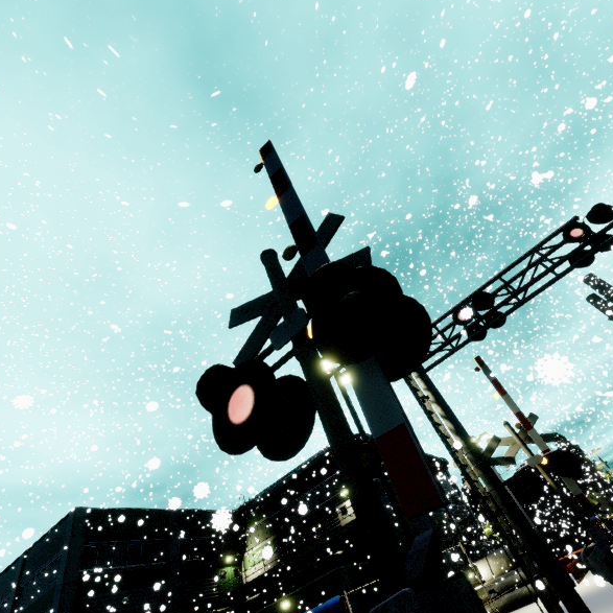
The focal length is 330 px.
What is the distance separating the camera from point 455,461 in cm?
1023

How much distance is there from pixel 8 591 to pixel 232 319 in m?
40.3

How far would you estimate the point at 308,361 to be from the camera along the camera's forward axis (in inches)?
107

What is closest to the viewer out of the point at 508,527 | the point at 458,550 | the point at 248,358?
the point at 248,358

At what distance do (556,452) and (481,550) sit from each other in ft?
126

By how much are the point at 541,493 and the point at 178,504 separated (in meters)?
10.7

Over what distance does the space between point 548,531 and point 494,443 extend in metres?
59.4

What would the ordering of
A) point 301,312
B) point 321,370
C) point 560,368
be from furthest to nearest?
point 301,312
point 321,370
point 560,368

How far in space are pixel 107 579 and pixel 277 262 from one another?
3255 cm

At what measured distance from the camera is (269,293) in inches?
150

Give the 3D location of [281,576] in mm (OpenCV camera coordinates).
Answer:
(-2239, 23918, 29954)

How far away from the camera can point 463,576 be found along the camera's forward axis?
1883mm

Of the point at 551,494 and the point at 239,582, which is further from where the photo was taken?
the point at 551,494

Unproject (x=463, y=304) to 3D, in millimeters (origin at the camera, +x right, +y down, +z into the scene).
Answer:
(5665, -89, 12114)

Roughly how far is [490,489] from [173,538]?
1201 inches

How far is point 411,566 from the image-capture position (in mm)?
1681

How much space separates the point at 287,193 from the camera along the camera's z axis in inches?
165

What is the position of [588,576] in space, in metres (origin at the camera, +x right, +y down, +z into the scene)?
(19.43, 18.63, 23.37)

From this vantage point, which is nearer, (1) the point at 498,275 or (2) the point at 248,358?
(2) the point at 248,358

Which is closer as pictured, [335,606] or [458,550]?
[335,606]

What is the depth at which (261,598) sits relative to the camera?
91.5 ft

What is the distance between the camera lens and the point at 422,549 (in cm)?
169

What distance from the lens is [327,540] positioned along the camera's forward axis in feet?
84.2
